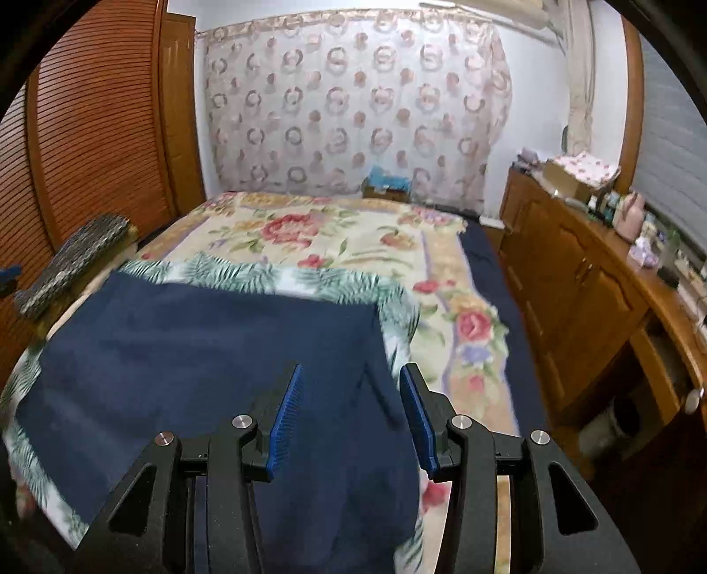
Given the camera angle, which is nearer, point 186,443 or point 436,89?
point 186,443

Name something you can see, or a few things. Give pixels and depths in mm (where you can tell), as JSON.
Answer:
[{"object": "leaf-print sheet", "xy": [274, 273]}, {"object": "cluttered wooden dresser", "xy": [596, 265]}, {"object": "wooden wardrobe", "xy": [89, 133]}, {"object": "floral bedspread", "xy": [332, 234], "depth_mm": 1025}]

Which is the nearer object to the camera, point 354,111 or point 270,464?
point 270,464

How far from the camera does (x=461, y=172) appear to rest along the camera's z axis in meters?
1.701

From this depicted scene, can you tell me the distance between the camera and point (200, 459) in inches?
2.51

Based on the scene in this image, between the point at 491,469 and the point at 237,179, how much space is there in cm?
243.1

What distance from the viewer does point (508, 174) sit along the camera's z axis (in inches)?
64.51

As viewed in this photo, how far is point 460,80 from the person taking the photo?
1.294m

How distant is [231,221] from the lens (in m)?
1.108

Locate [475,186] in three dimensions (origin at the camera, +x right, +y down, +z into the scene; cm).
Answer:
(86.3, -85.0, 173.9)

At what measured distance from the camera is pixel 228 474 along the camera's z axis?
0.185ft

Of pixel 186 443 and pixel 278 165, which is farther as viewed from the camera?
pixel 278 165

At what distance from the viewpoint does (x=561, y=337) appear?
41.49 inches

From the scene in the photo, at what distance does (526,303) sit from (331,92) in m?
1.854

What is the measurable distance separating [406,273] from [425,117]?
54.47 inches

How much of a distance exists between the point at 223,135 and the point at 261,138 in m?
0.351

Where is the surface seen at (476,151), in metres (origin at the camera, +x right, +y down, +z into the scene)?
(0.839, -1.061, 1.583)

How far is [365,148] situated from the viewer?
1.752 metres
